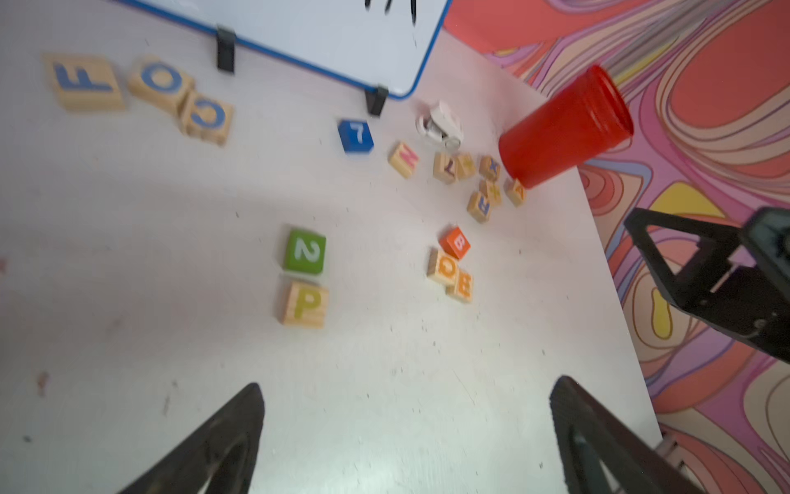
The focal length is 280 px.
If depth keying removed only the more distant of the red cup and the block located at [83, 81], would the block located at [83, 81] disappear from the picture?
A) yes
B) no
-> B
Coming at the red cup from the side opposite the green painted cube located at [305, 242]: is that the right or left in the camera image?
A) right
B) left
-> A
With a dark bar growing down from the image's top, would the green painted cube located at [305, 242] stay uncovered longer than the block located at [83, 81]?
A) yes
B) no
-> A
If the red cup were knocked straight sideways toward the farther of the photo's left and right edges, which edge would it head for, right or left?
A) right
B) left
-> B
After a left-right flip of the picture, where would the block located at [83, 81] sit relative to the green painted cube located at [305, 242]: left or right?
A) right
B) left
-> A
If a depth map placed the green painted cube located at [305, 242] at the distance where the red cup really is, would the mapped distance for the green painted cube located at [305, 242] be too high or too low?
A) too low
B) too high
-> B
